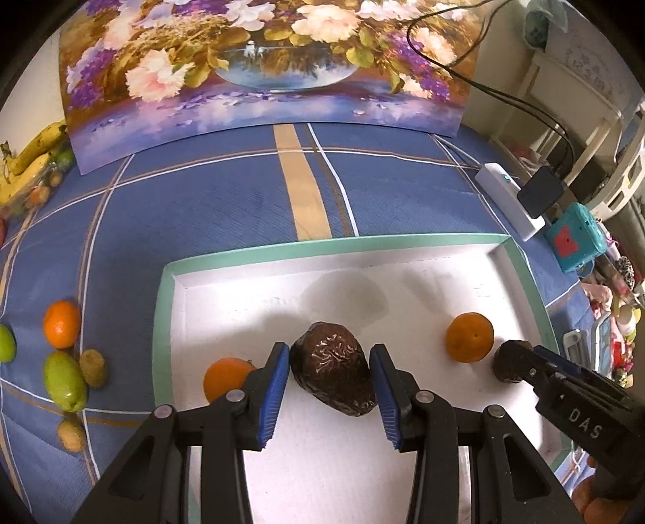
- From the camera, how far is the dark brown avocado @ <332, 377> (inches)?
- 4.3 in.
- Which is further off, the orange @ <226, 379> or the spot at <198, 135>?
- The spot at <198, 135> sits farther back.
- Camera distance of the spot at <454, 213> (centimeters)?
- Roughly 22.8 cm from the viewpoint.
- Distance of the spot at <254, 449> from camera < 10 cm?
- yes
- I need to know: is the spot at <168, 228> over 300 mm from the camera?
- no
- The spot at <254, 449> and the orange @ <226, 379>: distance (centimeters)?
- Somewhere around 4.9 cm.
